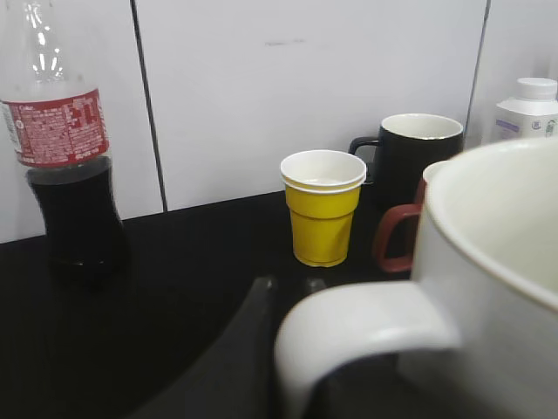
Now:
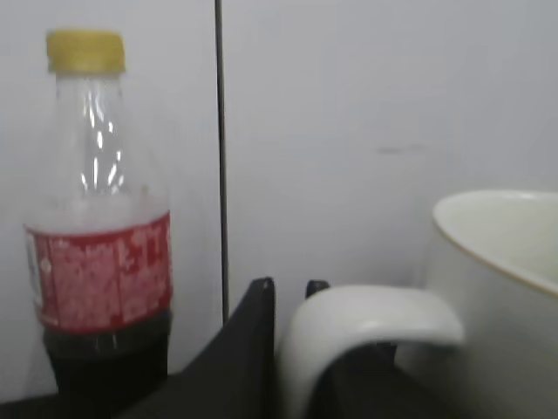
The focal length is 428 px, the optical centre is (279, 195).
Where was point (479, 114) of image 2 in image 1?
[316, 55]
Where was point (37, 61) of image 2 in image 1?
out of view
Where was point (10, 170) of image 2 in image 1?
out of view
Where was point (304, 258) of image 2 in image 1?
[203, 171]
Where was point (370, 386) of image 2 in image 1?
on the gripper
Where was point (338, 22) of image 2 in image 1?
out of view
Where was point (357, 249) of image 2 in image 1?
[242, 161]
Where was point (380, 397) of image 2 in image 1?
on the gripper
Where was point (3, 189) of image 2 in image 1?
out of view
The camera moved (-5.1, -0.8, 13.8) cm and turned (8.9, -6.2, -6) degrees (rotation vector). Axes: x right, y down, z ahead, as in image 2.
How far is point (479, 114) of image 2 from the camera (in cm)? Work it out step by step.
Same point in image 1: (316, 55)
Lens distortion: small
With the camera's turn undone = (316, 55) rotated by (-8.9, 6.2, 6) degrees = (372, 131)
Disparity in x = 372 - 479 = -107 px
Pixels from centre = 372 - 279 = 93 px
Depth = (focal length · move right - pixels from centre · move ahead) / disparity = (428 · (-5.1) - 93 · 13.8) / (-107) = (-2182.8 - 1283.4) / (-107) = -3466.2 / (-107) = 32.4 cm
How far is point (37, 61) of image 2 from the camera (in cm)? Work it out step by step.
Same point in image 1: out of view, so can't triangulate
Depth ≈ 24.1 cm
